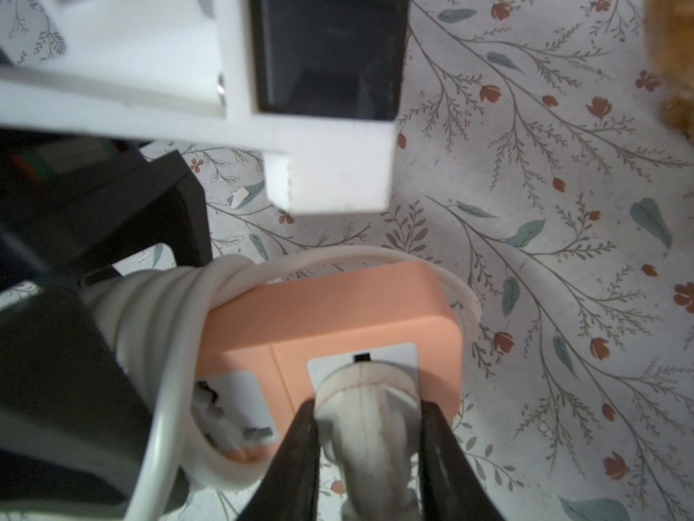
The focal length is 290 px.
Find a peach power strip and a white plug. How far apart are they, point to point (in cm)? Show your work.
Peach power strip: pixel (301, 328), depth ≈ 8.4 cm
White plug: pixel (368, 406), depth ≈ 7.4 cm
Offset in the image plane ≈ 2.5 cm
Depth offset = 8.4 - 7.4 = 1.0 cm
Straight-line distance = sqrt(offset in the image plane^2 + depth offset^2) = sqrt(2.5^2 + 1.0^2) = 2.7 cm
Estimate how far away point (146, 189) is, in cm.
8.6
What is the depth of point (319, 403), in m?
0.083
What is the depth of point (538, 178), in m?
0.198
